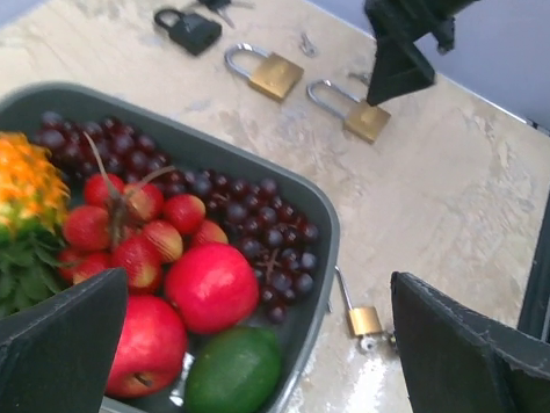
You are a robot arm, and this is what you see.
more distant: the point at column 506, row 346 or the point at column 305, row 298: the point at column 305, row 298
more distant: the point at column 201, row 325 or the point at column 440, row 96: the point at column 440, row 96
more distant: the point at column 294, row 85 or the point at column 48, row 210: the point at column 294, row 85
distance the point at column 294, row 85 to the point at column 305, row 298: 30 cm
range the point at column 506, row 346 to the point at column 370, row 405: 37 cm
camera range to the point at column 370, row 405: 41 cm
